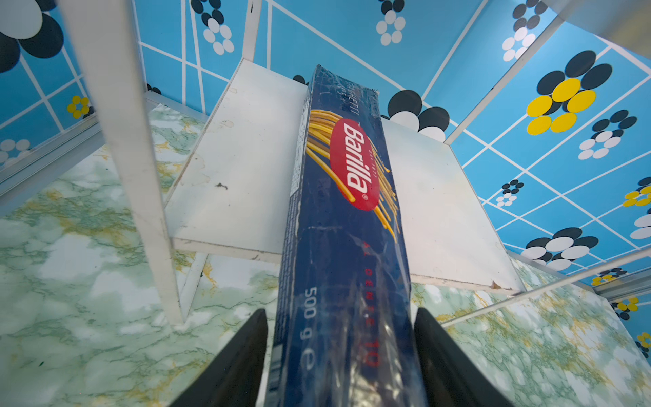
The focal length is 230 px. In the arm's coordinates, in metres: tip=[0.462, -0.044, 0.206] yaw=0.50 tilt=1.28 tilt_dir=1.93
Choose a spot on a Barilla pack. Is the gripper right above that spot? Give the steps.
Barilla pack: at (344, 356)
Where the gripper would land: (337, 320)
Offset right in the image ≈ -0.003 m
Offset up in the image ≈ -0.014 m
Image right, in the arm's axes = (cos(yaw), sin(yaw)) = (cos(0.50), sin(0.50)) = (0.878, 0.479)
Image up, in the arm's axes = (-sin(yaw), cos(yaw)) = (-0.479, 0.878)
Move = offset right × image right + offset up × image up = -0.003 × (0.878, 0.479) + (-0.014) × (-0.479, 0.878) = (0.004, -0.014) m
Target = tip + move = (0.462, -0.044) + (0.004, -0.014) = (0.466, -0.058) m
Distance to move = √(0.004² + (-0.014)²) = 0.015 m
Lined up (within 0.02 m)? 0.015 < 0.02, so yes
